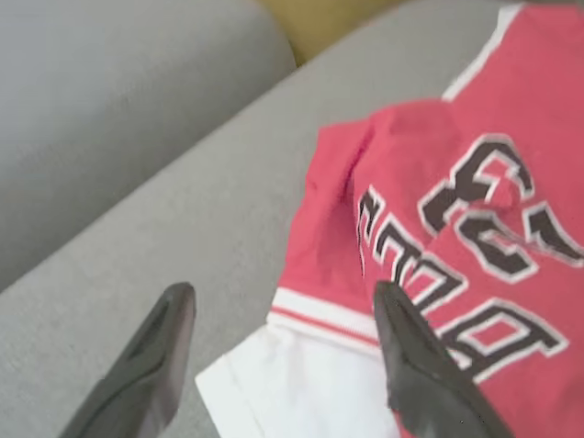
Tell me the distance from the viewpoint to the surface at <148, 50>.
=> Close to 54.4 cm.
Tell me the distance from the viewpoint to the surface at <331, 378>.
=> Close to 21.4 cm.
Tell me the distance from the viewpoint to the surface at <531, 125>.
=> Close to 31.9 cm.
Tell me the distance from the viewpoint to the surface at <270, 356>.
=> Close to 22.5 cm.
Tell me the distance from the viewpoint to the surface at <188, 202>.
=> Close to 33.4 cm.
